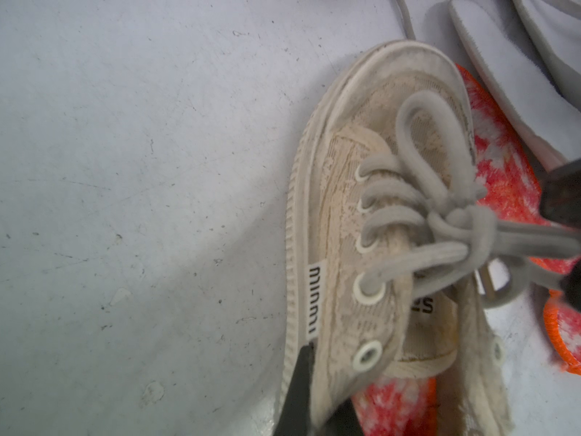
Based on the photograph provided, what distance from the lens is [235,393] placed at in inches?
4.99

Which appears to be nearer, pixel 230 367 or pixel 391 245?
pixel 391 245

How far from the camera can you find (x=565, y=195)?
6.6 cm

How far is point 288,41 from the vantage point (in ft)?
0.522

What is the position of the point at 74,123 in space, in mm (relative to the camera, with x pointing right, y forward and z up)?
(-109, 134, 45)

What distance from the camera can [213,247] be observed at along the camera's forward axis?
13.5 cm

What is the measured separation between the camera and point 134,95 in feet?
0.461

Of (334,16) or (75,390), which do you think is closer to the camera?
(75,390)

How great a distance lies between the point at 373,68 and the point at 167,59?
4.53 inches

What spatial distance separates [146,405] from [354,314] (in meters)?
0.114

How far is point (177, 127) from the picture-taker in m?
0.141

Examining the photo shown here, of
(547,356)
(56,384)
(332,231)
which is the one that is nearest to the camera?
(332,231)

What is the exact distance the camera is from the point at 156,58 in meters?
0.145

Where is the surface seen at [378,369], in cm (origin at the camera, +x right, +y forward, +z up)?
(2.5, 6.6, -3.9)

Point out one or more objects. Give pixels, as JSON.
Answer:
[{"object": "red-and-orange insole", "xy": [395, 405]}]

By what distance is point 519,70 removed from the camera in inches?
6.70

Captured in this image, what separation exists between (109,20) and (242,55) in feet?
0.236

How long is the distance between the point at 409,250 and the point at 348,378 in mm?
39
